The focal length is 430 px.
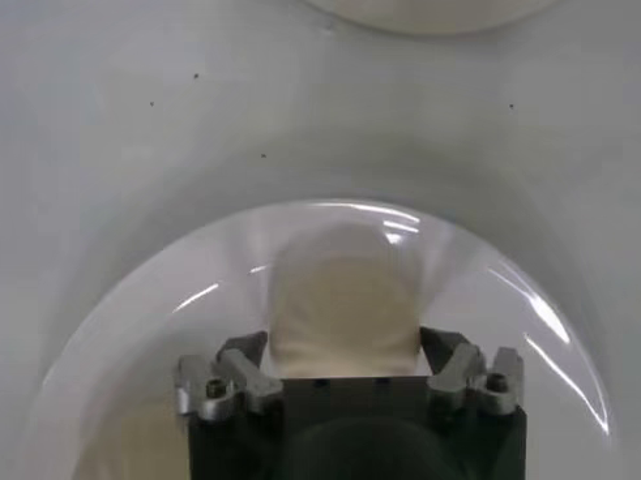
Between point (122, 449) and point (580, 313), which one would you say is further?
point (580, 313)

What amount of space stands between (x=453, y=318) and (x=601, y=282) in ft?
0.332

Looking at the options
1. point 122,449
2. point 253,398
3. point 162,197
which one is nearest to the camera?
point 253,398

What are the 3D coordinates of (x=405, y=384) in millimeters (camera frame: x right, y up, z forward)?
(32, -54, 160)

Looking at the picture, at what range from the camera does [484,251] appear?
231 mm

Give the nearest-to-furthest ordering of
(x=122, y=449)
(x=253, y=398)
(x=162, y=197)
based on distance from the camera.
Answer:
(x=253, y=398), (x=122, y=449), (x=162, y=197)

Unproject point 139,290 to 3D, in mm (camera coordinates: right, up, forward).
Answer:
(-93, -26, 223)

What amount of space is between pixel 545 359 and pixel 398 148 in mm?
149

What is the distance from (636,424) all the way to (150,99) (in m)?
0.354

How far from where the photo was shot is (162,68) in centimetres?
25.5

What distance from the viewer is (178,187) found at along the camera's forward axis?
0.251m

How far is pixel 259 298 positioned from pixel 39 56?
18.8 cm

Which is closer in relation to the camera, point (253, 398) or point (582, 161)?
point (253, 398)

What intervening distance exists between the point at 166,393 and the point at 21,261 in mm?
111

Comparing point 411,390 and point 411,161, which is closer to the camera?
point 411,390

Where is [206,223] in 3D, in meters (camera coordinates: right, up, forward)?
(-0.065, 0.009, 0.250)

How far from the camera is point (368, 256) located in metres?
0.234

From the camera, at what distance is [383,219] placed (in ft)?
0.758

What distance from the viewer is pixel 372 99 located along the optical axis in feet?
0.854

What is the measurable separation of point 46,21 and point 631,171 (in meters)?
0.366

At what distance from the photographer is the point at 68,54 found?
0.252m

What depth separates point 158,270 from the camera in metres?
0.224

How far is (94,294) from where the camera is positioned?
24.5 centimetres
